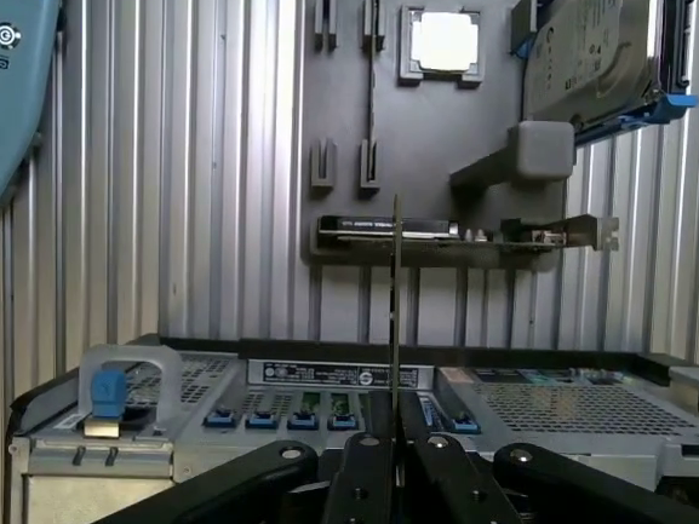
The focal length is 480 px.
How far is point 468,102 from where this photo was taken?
0.37 m

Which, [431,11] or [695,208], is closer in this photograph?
[431,11]

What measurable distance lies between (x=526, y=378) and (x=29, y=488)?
307mm

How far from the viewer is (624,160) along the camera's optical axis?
1.284ft

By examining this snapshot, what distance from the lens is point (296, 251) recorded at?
0.38 metres

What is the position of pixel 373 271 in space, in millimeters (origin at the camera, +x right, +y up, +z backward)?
(20, -8, -385)

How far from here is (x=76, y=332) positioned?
37.4 cm

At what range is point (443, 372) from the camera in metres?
0.35

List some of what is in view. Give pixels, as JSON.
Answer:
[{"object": "ram", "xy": [396, 299]}]

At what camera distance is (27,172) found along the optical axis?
36.7cm

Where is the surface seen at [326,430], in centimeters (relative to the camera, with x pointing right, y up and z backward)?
(-1.2, -8.4, -23.7)

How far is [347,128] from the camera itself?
1.216 feet

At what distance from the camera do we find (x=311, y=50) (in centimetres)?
37.0

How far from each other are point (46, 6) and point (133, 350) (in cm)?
25.4

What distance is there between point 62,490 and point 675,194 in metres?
0.47

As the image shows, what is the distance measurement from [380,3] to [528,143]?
0.18 m

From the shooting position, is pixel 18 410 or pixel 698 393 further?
pixel 698 393
